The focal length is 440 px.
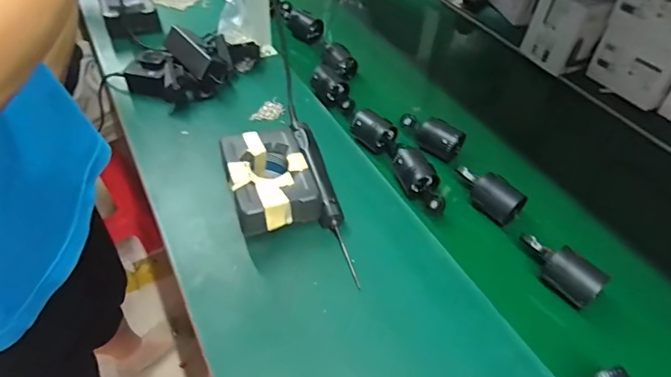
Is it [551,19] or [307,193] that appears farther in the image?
[551,19]

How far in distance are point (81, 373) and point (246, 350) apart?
0.44m

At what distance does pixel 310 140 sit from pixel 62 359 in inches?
21.96

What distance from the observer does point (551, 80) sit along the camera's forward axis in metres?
1.06

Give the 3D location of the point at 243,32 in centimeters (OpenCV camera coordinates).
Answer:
(-20.0, -33.9, 95.6)

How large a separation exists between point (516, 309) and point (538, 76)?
0.71 meters

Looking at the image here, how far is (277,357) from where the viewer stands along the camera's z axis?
532 mm

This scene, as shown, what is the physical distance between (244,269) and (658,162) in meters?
0.83

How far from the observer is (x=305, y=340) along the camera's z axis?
54.1 centimetres

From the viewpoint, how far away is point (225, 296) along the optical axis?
1.876ft

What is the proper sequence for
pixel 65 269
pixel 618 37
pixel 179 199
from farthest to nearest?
1. pixel 618 37
2. pixel 179 199
3. pixel 65 269

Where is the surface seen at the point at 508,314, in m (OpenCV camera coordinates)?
(0.245, 0.179, 0.627)

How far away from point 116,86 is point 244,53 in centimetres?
26.2

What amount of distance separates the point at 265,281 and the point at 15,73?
0.38 meters

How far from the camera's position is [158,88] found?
834mm

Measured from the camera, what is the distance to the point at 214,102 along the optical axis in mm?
841

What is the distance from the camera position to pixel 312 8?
2031 millimetres

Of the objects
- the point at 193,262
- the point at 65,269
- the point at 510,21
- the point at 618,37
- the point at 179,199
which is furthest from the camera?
the point at 510,21

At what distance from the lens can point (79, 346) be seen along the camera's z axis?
780mm

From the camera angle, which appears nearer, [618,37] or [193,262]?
[193,262]

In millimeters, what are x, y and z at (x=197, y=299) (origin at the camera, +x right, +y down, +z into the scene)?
(-176, 143, 565)

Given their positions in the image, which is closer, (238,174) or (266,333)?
(266,333)

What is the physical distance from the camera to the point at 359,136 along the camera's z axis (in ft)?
2.52
